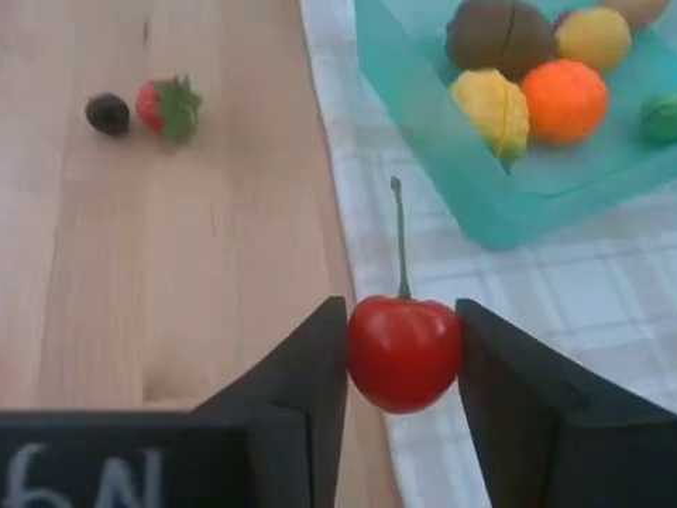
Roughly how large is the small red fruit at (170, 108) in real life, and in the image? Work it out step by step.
Physical size ≈ 3.4 cm
Edges: (136, 108), (198, 108)
Size in pixels = 198 − 136 = 62 px
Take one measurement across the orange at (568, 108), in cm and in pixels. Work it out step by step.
Physical size ≈ 5.0 cm
Edges: (559, 59), (575, 141)
Size in pixels = √((575 − 559)² + (141 − 59)²) = 84 px
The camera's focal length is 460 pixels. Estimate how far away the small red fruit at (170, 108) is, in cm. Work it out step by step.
Distance from the camera = focal length × physical size ÷ size in pixels = 460 × 3.4 ÷ 62 = 25.2 cm
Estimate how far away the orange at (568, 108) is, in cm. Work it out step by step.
Distance from the camera = focal length × physical size ÷ size in pixels = 460 × 5.0 ÷ 84 = 27.4 cm
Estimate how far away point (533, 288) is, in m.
0.243
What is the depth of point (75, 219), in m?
0.244
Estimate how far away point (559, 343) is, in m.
0.229
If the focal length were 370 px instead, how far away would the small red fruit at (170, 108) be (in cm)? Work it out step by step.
Distance from the camera = focal length × physical size ÷ size in pixels = 370 × 3.4 ÷ 62 = 20.3 cm
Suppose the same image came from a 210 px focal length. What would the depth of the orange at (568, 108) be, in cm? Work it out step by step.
Distance from the camera = focal length × physical size ÷ size in pixels = 210 × 5.0 ÷ 84 = 12.5 cm
